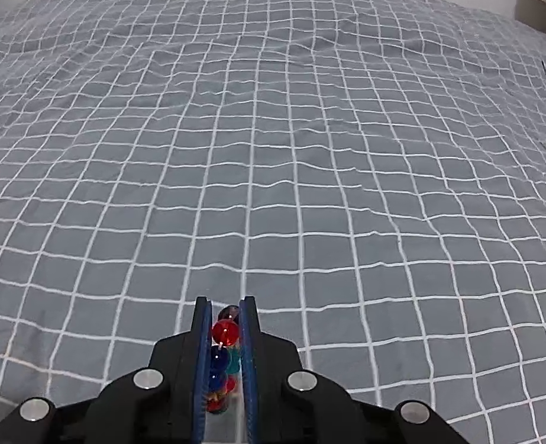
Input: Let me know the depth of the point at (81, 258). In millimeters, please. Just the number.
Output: 300
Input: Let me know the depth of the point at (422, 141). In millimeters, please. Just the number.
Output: 474
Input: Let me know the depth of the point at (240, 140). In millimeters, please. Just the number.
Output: 445
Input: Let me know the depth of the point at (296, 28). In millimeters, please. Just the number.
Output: 686
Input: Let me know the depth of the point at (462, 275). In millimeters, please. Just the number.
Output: 314
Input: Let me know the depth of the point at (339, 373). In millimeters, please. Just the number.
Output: 250
